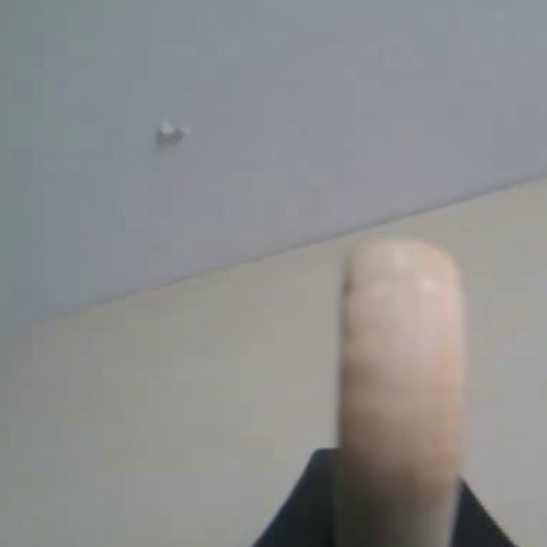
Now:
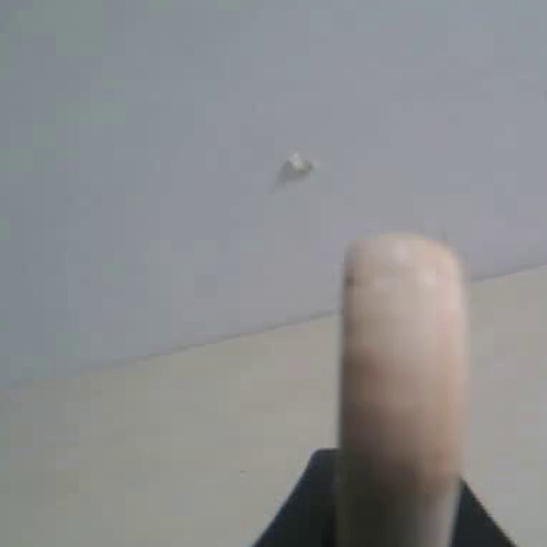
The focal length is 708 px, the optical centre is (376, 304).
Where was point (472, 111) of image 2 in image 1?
[314, 74]
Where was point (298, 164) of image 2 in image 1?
[168, 131]
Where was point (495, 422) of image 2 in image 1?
[322, 375]
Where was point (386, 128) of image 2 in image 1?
[239, 94]
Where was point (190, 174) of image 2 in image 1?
[75, 145]
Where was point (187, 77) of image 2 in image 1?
[49, 57]
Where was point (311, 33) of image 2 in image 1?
[147, 9]
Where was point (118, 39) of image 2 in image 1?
out of view
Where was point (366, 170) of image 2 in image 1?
[230, 134]
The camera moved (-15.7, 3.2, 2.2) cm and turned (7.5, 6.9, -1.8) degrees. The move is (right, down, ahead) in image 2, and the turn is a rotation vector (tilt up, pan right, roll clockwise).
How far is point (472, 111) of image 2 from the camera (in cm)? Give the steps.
In image 1: (314, 74)
Lens distortion: small
Corrected for the turn = (314, 74) rotated by (-7.5, -6.9, 1.8) degrees = (236, 167)
Disparity in x = 236 - 472 = -236 px
Pixels from centre = 236 - 376 = -140 px
Depth = (focal length * move right - pixels from centre * move ahead) / disparity = (708 * (-15.7) - (-140) * 2.2) / (-236) = (-11115.6 - (-308)) / (-236) = -10807.6 / (-236) = 45.8 cm
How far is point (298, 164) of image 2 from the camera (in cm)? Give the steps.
In image 1: (168, 131)
Lens distortion: small
Corrected for the turn = (168, 131) rotated by (-7.5, -6.9, 1.8) degrees = (82, 214)
Disparity in x = 82 - 298 = -216 px
Pixels from centre = 82 - 376 = -294 px
Depth = (focal length * move right - pixels from centre * move ahead) / disparity = (708 * (-15.7) - (-294) * 2.2) / (-216) = (-11115.6 - (-646.8)) / (-216) = -10468.8 / (-216) = 48.5 cm
